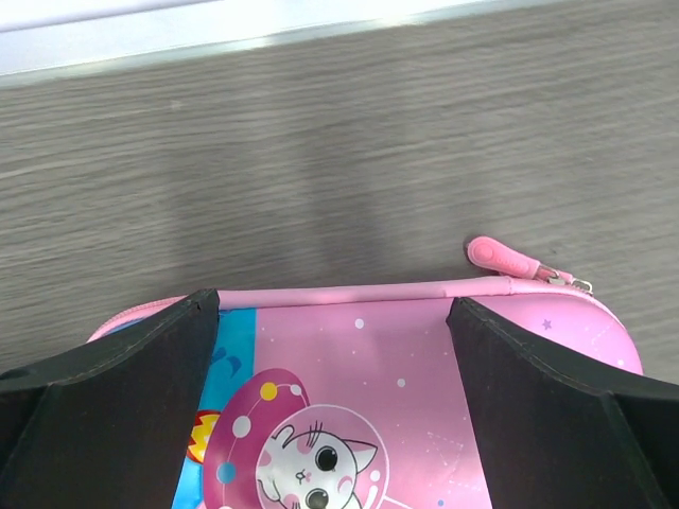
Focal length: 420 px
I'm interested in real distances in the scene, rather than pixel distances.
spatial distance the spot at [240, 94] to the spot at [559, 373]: 16.9 cm.
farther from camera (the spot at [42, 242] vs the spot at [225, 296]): The spot at [42, 242].
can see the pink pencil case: Yes.
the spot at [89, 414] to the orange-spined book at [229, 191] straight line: Not visible.
